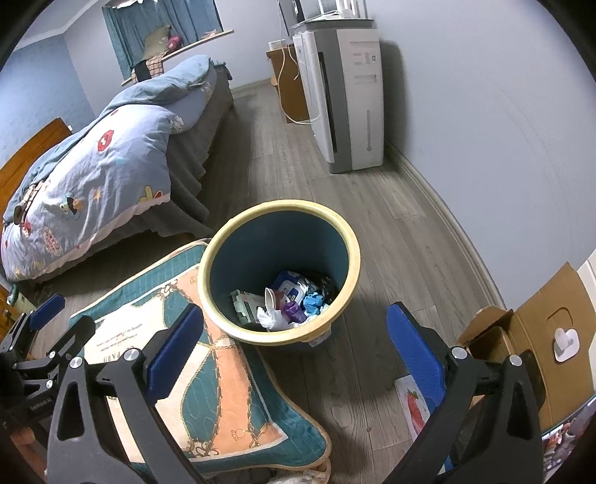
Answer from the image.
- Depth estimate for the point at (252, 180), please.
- approx. 38.2 inches
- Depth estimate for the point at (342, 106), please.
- approx. 26.3 inches
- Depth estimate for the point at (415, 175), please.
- approx. 27.6 inches
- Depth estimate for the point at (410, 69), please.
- approx. 19.0 inches
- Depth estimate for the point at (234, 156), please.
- approx. 45.8 inches
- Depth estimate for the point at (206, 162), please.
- approx. 47.1 inches
